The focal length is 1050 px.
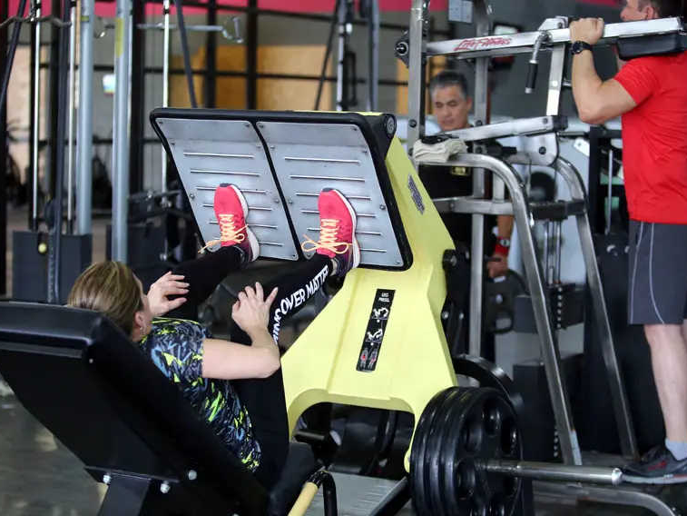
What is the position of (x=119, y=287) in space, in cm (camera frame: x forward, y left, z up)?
(211, 45, -6)

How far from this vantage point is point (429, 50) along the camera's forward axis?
11.2 ft

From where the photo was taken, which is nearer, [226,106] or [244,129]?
[244,129]

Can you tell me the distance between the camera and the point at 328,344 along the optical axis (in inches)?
119

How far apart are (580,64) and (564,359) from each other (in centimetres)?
127

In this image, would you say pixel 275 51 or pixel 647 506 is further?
pixel 275 51

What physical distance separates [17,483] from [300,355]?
4.37 ft

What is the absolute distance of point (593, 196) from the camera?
3.96 metres

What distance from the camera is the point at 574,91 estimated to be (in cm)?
324

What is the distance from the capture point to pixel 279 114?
8.69ft

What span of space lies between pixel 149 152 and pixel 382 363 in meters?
5.92

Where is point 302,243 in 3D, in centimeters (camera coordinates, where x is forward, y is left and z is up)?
(294, 11, 4)

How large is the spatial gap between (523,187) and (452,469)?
0.99 meters

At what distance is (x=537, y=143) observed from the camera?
24.3 feet

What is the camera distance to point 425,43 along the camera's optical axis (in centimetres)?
341

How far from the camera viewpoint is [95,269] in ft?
7.07

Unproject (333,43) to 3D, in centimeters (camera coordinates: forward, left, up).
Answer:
(956, 9, 196)

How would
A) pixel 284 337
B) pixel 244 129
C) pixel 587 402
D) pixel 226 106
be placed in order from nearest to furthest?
pixel 244 129 → pixel 587 402 → pixel 284 337 → pixel 226 106

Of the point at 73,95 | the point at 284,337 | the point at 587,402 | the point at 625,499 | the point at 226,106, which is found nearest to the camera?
the point at 625,499

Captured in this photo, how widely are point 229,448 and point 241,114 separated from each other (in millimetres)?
868

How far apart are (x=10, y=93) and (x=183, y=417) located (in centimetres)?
583

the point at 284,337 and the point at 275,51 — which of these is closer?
the point at 284,337

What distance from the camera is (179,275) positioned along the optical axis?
271cm
